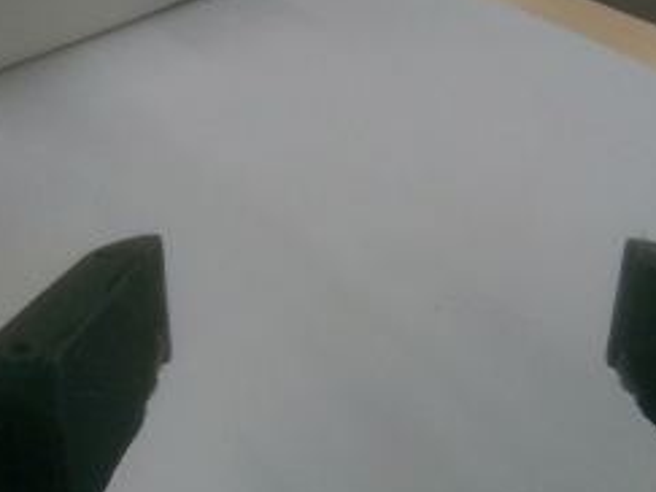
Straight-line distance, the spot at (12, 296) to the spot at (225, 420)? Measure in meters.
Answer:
0.109 meters
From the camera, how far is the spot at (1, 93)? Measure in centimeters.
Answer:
34.0 centimeters
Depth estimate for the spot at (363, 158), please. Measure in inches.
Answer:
12.0 inches
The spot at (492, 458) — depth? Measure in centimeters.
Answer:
20.2 centimeters
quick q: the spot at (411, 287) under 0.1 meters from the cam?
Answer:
no
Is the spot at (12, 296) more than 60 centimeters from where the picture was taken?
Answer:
no
